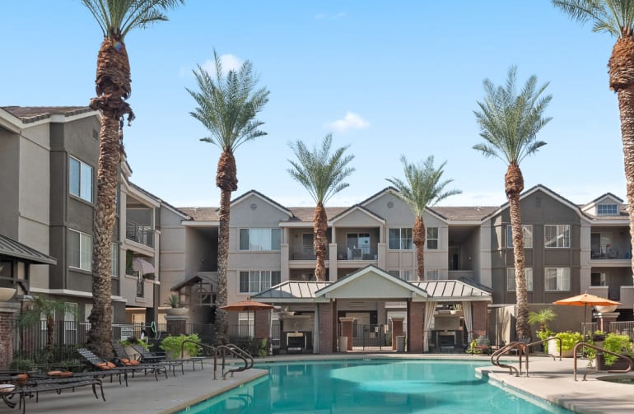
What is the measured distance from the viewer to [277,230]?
48532mm

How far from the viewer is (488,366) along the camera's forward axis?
2691 centimetres

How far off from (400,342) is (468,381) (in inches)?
608

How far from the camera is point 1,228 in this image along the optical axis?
25137 mm

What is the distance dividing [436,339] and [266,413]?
77.0ft

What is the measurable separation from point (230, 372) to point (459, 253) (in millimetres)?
31835

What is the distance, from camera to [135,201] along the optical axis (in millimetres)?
43378

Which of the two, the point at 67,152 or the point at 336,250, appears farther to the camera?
the point at 336,250

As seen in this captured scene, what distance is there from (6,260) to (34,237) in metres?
1.78

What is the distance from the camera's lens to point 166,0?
75.4ft

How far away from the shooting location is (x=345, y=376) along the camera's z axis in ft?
81.7

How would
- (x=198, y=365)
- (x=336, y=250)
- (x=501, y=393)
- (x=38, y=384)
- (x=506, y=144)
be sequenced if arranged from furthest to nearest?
(x=336, y=250)
(x=506, y=144)
(x=198, y=365)
(x=501, y=393)
(x=38, y=384)

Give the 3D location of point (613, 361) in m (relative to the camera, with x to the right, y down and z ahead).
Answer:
(9.41, 4.92, 21.80)

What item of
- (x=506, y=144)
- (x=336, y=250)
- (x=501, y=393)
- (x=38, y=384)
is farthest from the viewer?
(x=336, y=250)

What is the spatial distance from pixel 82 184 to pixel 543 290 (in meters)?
28.5

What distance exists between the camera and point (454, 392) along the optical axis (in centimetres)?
1933

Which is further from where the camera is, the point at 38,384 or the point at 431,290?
the point at 431,290

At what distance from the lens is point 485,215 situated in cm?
4826

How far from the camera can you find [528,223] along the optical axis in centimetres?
4465

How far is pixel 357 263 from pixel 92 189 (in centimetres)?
2061

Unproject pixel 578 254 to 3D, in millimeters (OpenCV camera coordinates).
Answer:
(16675, 3043, 44257)

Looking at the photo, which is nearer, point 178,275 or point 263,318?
point 263,318

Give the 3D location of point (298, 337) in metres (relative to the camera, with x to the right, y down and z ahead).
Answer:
(-0.95, 6.98, 38.47)
